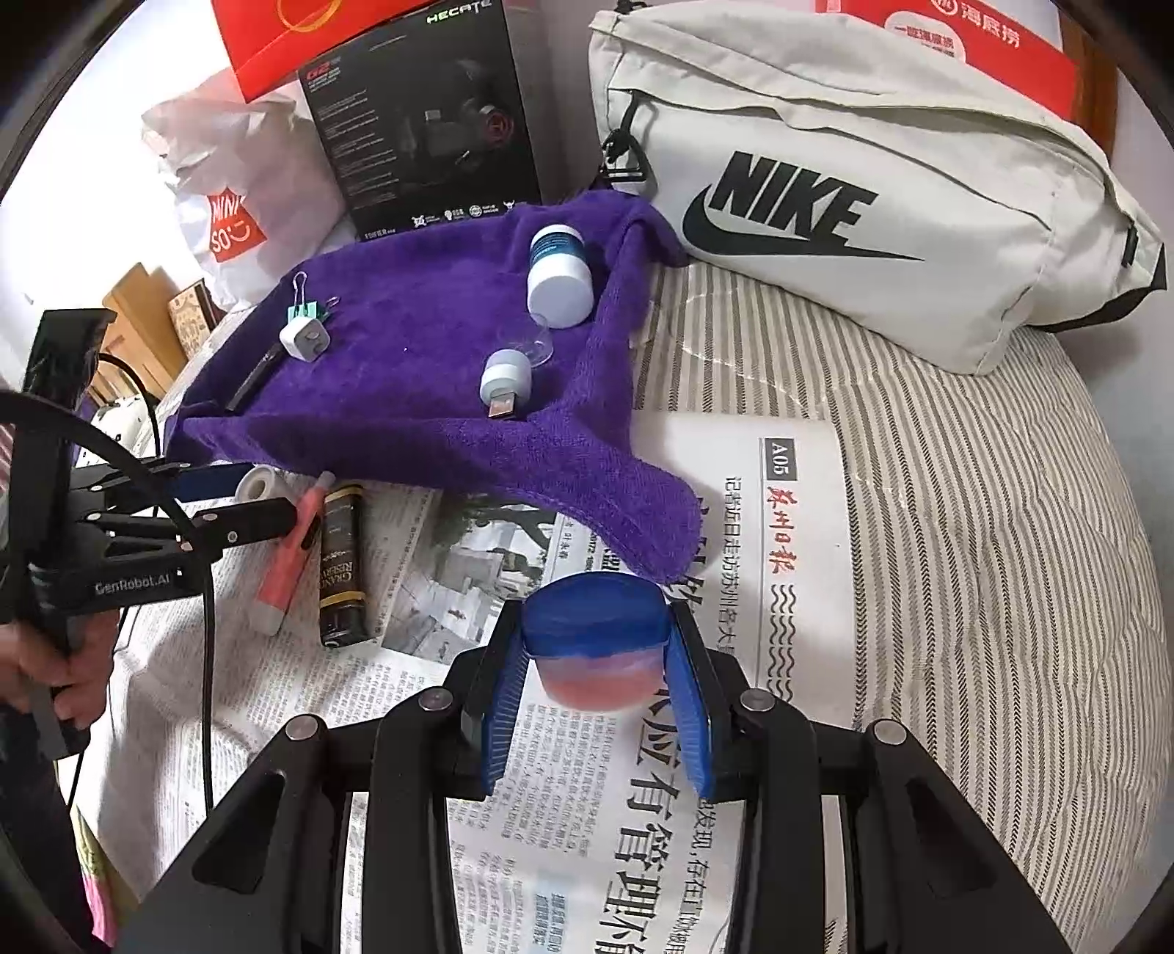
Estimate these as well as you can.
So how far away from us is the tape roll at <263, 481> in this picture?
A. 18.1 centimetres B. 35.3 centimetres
A
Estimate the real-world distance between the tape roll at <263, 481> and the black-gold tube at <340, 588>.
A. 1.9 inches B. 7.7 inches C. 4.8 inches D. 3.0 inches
D
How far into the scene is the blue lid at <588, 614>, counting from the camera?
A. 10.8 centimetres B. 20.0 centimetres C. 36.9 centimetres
A
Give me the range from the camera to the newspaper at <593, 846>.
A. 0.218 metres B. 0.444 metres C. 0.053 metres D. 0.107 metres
D
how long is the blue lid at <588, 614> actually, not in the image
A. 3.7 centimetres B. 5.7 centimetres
A
